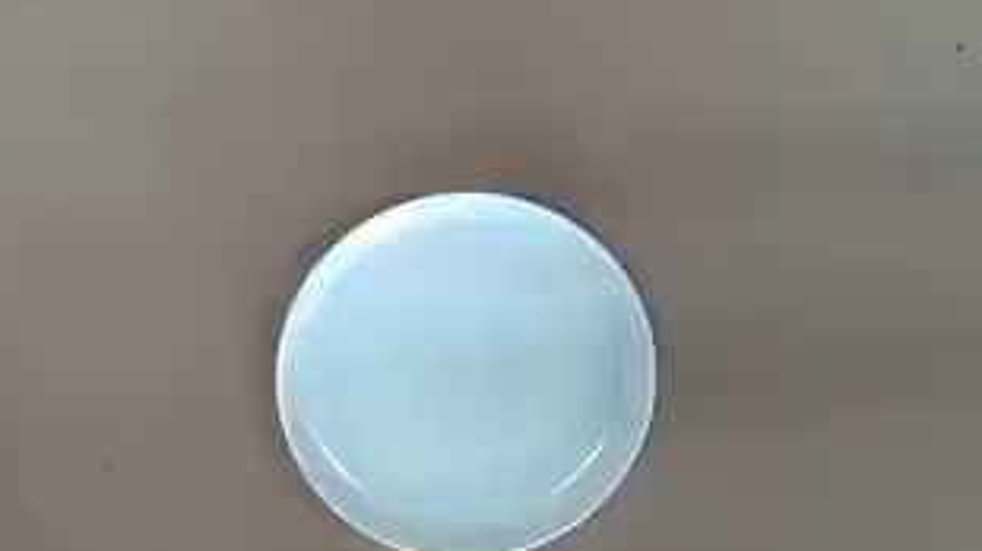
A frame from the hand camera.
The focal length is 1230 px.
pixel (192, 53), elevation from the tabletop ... 0.0 inches
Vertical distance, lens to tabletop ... 23.8 inches
